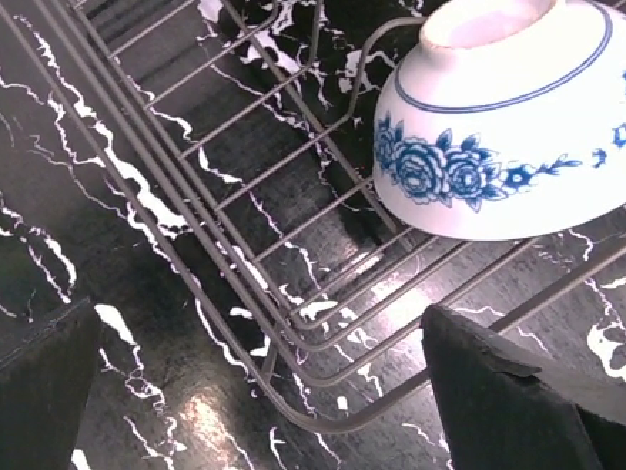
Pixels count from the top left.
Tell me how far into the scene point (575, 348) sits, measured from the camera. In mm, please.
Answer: 294 mm.
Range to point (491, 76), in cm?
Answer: 19.0 cm.
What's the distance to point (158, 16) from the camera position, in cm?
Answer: 28.6 cm.
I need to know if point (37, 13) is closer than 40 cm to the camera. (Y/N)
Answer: Y.
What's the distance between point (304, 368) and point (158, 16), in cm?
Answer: 19.6 cm.
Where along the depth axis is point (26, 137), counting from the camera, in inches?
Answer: 10.8 in.
